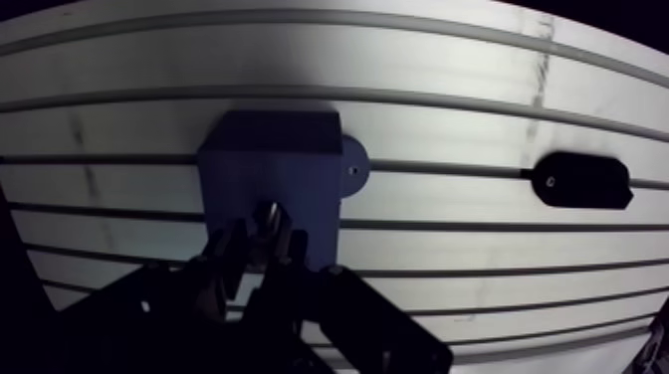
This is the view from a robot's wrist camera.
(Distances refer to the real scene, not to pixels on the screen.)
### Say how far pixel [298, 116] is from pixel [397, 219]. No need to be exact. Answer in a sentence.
A straight line from pixel [298, 116] to pixel [397, 219] would be 11 centimetres long.

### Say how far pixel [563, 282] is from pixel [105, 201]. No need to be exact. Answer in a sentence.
A straight line from pixel [563, 282] to pixel [105, 201] would be 44 centimetres long.

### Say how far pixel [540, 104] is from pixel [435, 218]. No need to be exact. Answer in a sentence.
A straight line from pixel [540, 104] to pixel [435, 218] would be 12 centimetres long.

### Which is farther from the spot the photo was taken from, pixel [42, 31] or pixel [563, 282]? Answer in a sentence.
In terms of distance to the camera, between pixel [42, 31] and pixel [563, 282] the larger belongs to pixel [563, 282].

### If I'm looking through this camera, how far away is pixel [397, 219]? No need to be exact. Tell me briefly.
Pixel [397, 219] is at a depth of 29 centimetres.

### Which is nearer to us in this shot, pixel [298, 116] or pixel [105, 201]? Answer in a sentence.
Out of pixel [298, 116] and pixel [105, 201], closest to the camera is pixel [298, 116].

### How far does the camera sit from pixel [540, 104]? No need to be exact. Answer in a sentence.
From where the picture was taken, pixel [540, 104] is about 24 centimetres away.

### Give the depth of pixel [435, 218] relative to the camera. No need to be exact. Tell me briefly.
Measured from the camera, pixel [435, 218] is 29 centimetres away.

